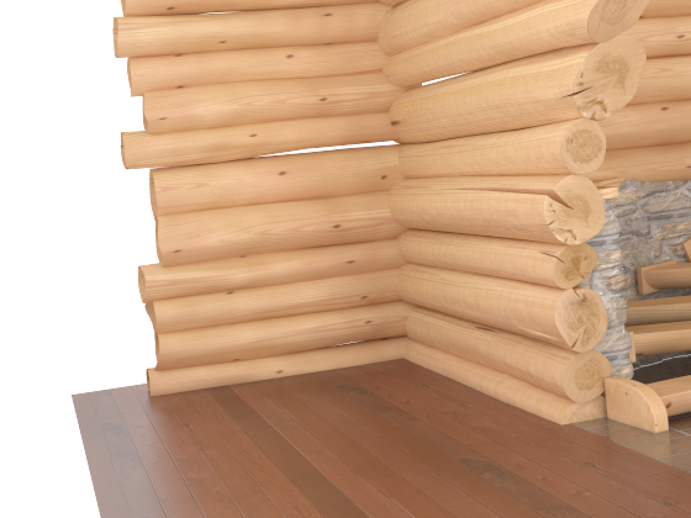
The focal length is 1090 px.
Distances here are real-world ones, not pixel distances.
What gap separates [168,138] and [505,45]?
3.33 m

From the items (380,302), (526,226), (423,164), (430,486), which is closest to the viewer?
(430,486)

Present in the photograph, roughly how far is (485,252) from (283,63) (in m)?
2.75

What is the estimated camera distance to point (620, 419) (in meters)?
7.17

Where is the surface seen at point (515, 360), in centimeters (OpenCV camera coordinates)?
(122, 73, 793)

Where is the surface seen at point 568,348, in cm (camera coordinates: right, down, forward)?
(148, 59, 734)

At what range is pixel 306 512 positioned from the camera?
599 centimetres

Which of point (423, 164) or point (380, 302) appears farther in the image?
point (380, 302)

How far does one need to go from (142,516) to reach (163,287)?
354 cm

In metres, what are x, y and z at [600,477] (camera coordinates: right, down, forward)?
(1.39, 1.19, 6.08)

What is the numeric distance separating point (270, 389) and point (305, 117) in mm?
2443

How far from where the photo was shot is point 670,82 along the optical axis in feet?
28.4

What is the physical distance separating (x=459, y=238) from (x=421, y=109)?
46.3 inches

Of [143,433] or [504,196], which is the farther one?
[143,433]

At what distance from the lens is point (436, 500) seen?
5983mm

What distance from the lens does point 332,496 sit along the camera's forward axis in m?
6.23

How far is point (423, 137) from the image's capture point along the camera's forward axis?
31.3 ft

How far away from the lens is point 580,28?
648 centimetres

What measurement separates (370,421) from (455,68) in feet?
9.20

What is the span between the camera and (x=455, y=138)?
29.4ft

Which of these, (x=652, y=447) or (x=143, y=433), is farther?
(x=143, y=433)

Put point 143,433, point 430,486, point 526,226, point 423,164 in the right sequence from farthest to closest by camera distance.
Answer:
point 423,164, point 143,433, point 526,226, point 430,486

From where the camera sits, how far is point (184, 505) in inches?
250
